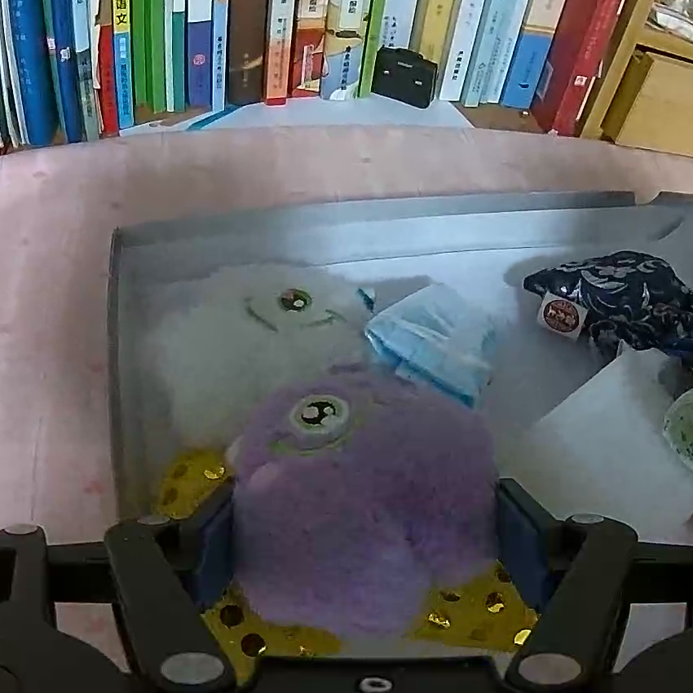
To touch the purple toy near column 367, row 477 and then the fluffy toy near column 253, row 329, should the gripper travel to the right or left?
left

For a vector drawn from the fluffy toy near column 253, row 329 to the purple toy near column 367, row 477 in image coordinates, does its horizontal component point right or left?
right

